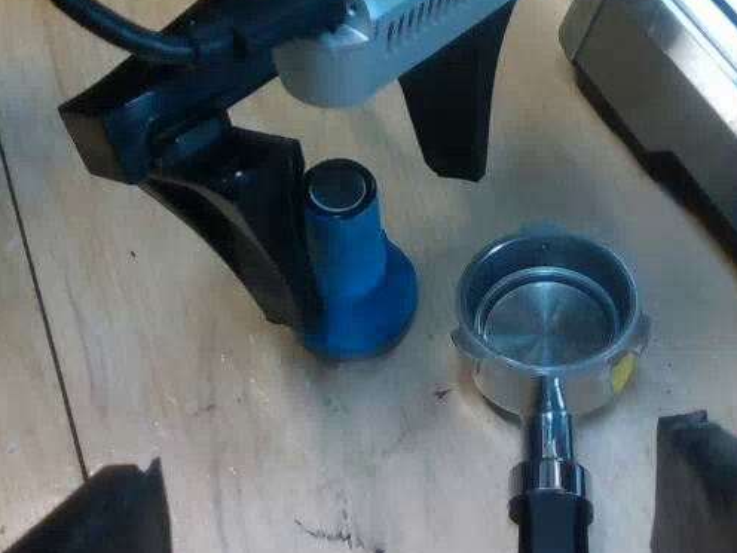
How far does the espresso machine @ column 733, row 66 sit from the spot at column 505, row 519? Report lengths in millimeters. Answer in JSON. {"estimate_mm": 178}
What is the direct line distance between the spot at column 428, row 110 and the spot at column 306, row 469? Report lengths in millimeters. Answer in JSON. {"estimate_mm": 133}
The espresso machine @ column 733, row 66 is how far from the camera? Report lengths in millimeters. Answer in JSON. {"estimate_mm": 324}
What distance separates the spot at column 428, row 110 from the camera? Report lengths in millimeters. Answer in JSON. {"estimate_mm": 324}
Relative to the camera, is the spot at column 382, row 411 farther off than the spot at column 697, row 519? Answer in JSON. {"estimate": true}
What's the z-distance of the spot at column 505, row 519 from the camera? Report lengths in millimeters. Answer in JSON. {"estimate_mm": 294}
Tell me how far it is between the spot at column 247, row 11 and the spot at column 697, row 58. Report lengths in millimeters. Answer in JSON. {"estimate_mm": 200}
Compared to the spot at column 247, row 11, how much farther from the lens is the spot at column 697, row 58? Report lengths in millimeters. Answer in JSON. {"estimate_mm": 137}
